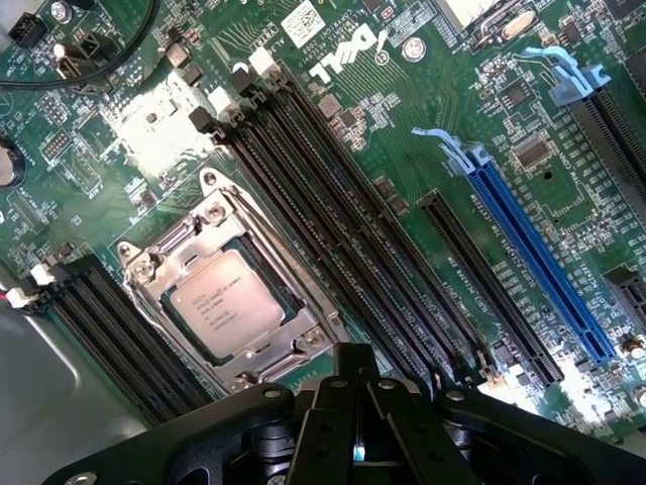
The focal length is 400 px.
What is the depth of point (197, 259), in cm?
17.3
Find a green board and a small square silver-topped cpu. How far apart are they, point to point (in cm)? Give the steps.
Green board: pixel (111, 179), depth ~ 17.8 cm
Small square silver-topped cpu: pixel (225, 302), depth ~ 17.5 cm
Offset in the image plane ~ 7.6 cm
Depth offset = 17.8 - 17.5 = 0.3 cm
Distance = sqrt(offset in the image plane**2 + depth offset**2) = sqrt(7.6**2 + 0.3**2) = 7.6 cm
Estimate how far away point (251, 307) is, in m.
0.17
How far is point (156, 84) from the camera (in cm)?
16.2
